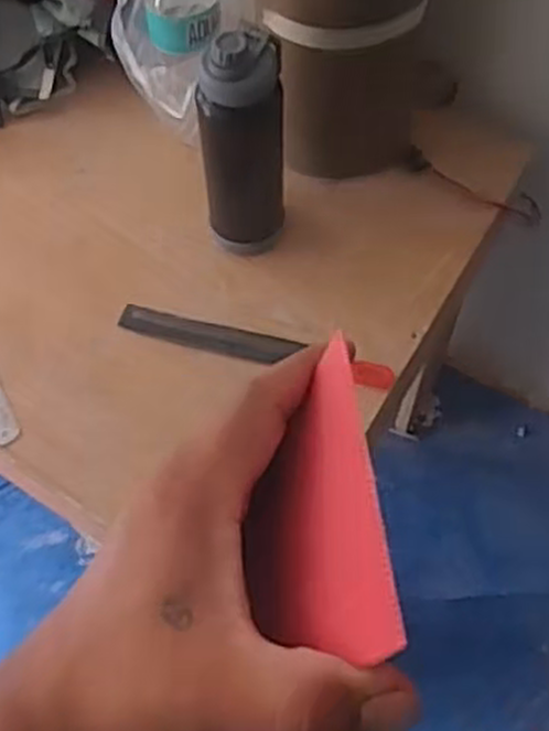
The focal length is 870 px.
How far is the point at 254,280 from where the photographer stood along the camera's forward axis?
915 millimetres

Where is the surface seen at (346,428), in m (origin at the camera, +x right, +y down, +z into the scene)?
(0.023, 0.020, 0.288)

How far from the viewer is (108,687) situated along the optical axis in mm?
267

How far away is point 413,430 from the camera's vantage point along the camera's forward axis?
4.786 ft

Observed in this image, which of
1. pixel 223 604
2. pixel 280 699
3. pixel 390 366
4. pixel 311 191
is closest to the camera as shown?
pixel 280 699

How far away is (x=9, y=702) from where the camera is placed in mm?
274

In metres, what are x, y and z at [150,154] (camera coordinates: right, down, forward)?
(-0.142, -0.241, 0.974)

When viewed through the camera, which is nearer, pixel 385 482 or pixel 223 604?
pixel 223 604

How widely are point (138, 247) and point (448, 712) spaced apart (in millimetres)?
820

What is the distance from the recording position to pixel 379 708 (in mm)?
243

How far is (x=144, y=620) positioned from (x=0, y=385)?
0.63 meters

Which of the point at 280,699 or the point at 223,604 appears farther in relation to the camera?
the point at 223,604

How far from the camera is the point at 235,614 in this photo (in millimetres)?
263

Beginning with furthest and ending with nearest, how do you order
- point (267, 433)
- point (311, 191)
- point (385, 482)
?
1. point (385, 482)
2. point (311, 191)
3. point (267, 433)

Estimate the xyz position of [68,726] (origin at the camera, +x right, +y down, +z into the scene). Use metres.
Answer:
(-0.061, 0.105, 0.269)

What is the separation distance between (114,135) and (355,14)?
1.137 feet

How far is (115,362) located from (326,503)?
604mm

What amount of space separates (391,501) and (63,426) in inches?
31.14

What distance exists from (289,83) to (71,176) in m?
0.26

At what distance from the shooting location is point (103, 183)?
947mm

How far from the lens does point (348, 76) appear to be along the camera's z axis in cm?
88.8

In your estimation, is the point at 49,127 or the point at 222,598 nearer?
the point at 222,598

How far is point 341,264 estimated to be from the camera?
3.034 ft
